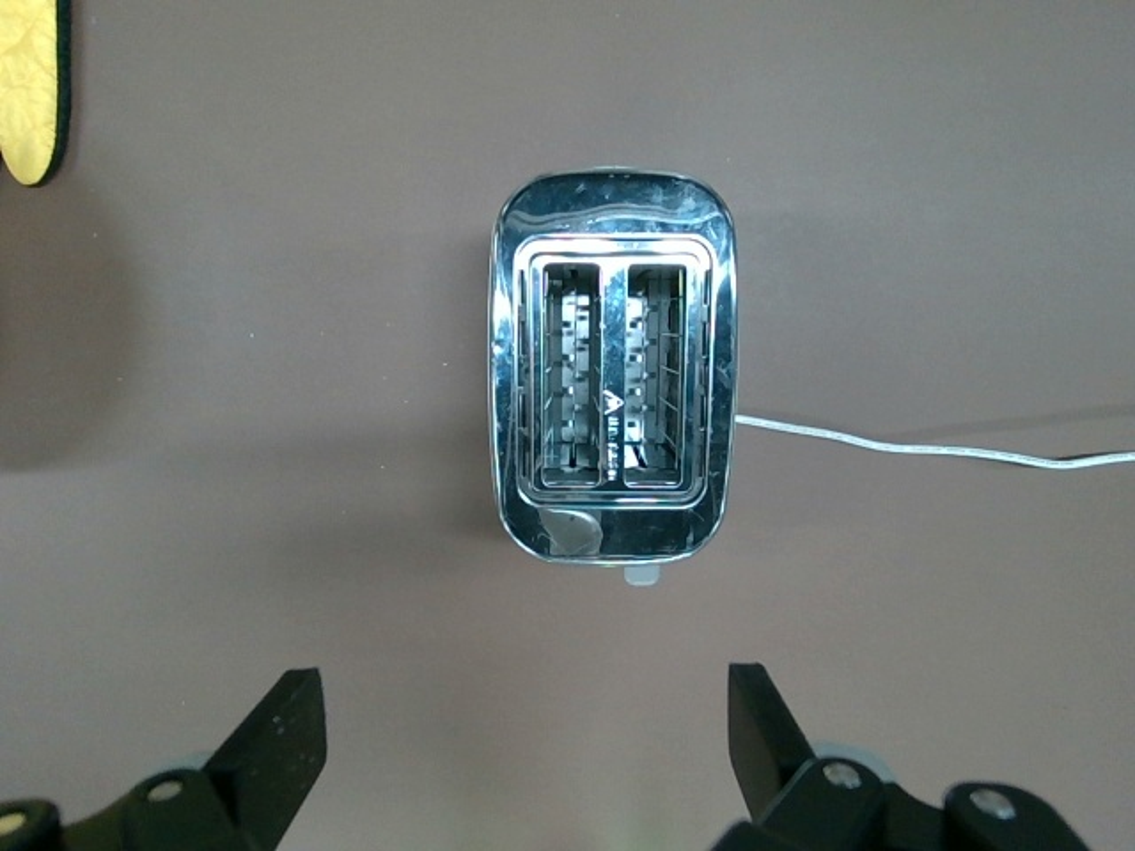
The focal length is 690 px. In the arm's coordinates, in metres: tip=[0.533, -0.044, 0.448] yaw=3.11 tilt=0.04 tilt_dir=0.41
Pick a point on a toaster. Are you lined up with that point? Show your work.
Toaster: pixel (610, 362)
Going straight down, the gripper lands at: (568, 444)
Gap right in the image: about 0.029 m
Gap up in the image: about 0.065 m
Image right, in the arm's axes = (cos(yaw), sin(yaw)) = (cos(3.11), sin(3.11)) = (-1.000, 0.032)
Image up, in the arm's axes = (-sin(yaw), cos(yaw)) = (-0.032, -1.000)
Move = gap right * image right + gap up * image up = 0.029 * (-1.000, 0.032) + 0.065 * (-0.032, -1.000) = (-0.031, -0.064) m
New position = tip + move = (0.533, -0.044) + (-0.031, -0.064) = (0.502, -0.108) m
Distance to move = sqrt((-0.031)^2 + (-0.064)^2) = 0.071 m
Lined up (within 0.02 m)? 0.071 >= 0.02, so no
